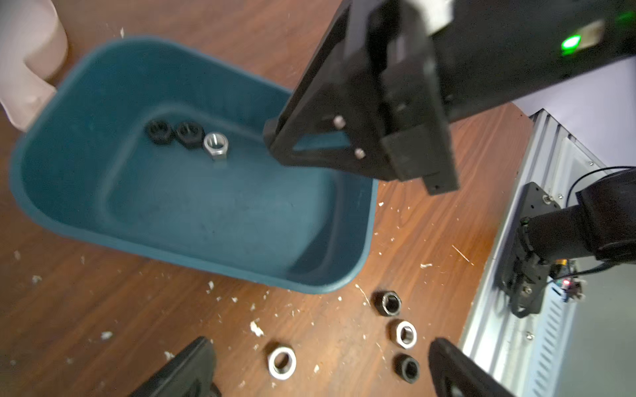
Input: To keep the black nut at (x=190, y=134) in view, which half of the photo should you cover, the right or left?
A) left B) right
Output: B)
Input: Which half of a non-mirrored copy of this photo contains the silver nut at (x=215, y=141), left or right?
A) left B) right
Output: A)
